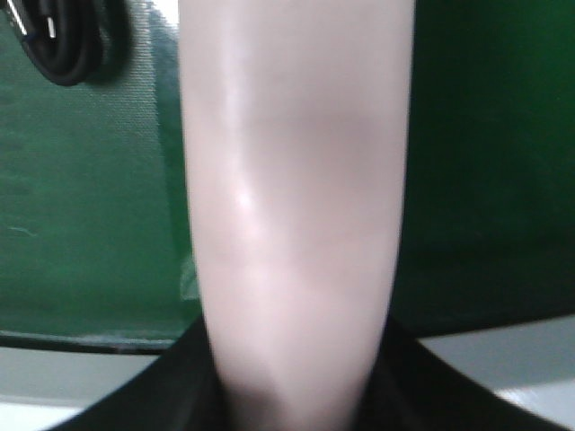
**Along the viewing direction, how far away is the surface at <245, 138>? Reply in plain English.**
Roughly 0.072 m from the viewpoint.

**Find the distance between the surface at <33, 121> and the surface at <537, 116>. Reply in plain English.**
About 0.201 m, straight-line.

**Which is closer to the camera if you compare the surface at <397, 415> and the surface at <138, 260>? Reply in plain English.**
Should be the surface at <397, 415>.

**Does the surface at <537, 116> lie farther from the camera than the surface at <33, 121>?**
Nope.

**Which is the more distant of the surface at <32, 39> and the surface at <190, 49>? Reply in plain English.**
The surface at <32, 39> is more distant.

**Can you estimate how far the surface at <32, 39> is from the surface at <190, 49>? Reply in plain English.**
Approximately 0.113 m.

**what's the real distance the surface at <245, 138> to the surface at <138, 260>
Reply in plain English.**
approx 0.149 m

